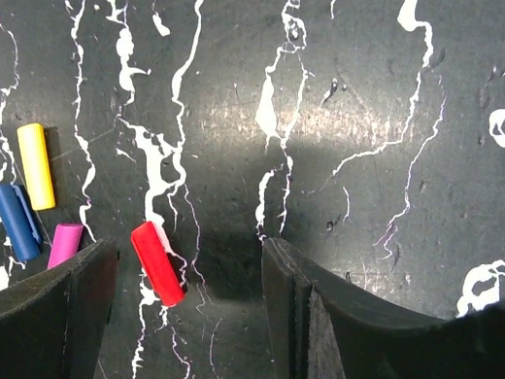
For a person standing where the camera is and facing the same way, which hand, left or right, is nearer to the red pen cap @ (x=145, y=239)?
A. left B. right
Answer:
A. left
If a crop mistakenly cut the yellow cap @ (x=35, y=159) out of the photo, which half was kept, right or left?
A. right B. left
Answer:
A. right
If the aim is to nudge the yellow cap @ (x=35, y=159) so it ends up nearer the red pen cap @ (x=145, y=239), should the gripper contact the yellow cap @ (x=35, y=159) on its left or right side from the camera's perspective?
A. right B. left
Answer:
B. left
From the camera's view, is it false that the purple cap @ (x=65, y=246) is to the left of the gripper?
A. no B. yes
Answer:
A. no
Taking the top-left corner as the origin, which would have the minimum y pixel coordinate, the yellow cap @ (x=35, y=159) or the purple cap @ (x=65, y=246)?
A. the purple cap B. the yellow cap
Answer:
B. the yellow cap
